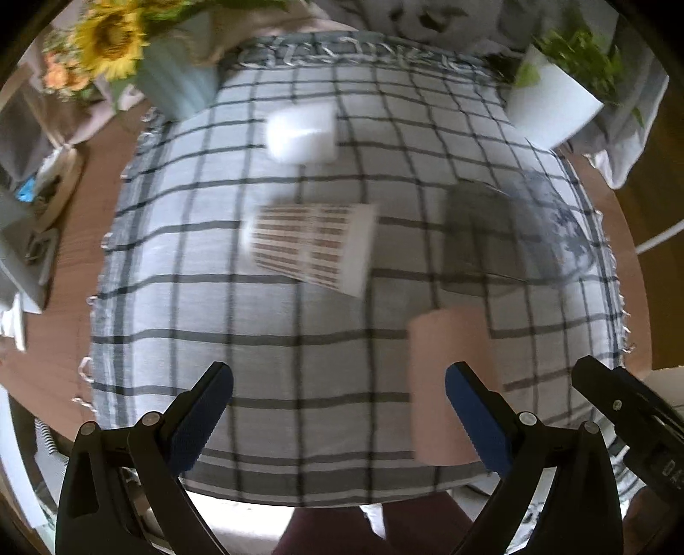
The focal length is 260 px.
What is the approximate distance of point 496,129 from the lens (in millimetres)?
288

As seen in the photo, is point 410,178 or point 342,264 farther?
point 410,178

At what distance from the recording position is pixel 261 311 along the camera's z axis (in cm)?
21.6

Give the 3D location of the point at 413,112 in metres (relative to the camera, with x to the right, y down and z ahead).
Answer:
(0.099, -0.237, 0.284)

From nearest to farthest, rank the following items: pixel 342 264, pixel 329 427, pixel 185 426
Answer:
1. pixel 185 426
2. pixel 342 264
3. pixel 329 427

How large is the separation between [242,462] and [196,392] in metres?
0.15

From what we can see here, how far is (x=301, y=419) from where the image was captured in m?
0.20

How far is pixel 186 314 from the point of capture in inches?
8.35

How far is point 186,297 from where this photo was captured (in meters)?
0.22

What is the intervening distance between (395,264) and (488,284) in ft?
0.32

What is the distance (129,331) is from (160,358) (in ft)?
0.17

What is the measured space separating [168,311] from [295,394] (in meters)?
0.14

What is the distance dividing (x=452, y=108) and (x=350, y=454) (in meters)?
0.45

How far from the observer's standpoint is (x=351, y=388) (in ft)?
0.66

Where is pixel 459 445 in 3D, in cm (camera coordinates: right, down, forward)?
(7.9, 10.2, 13.7)

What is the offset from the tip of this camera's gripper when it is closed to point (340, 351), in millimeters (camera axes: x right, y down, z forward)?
(1, 15, 79)

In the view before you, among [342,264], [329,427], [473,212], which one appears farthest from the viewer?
[473,212]

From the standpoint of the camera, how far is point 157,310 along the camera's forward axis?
21.1cm

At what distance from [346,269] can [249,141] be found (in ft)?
0.72

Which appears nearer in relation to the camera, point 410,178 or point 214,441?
point 214,441

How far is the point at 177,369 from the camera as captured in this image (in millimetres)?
199

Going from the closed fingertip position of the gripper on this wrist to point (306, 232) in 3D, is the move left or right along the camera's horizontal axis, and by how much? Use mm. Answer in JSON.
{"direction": "left", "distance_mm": 21}

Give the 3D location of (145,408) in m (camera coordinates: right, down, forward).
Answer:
(-0.191, 0.117, 0.187)

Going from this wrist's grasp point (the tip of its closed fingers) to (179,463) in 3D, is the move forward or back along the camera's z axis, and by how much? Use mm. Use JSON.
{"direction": "back", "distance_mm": 74}

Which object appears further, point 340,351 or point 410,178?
point 410,178

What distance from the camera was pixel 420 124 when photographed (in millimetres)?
278

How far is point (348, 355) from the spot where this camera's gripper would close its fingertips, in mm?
81
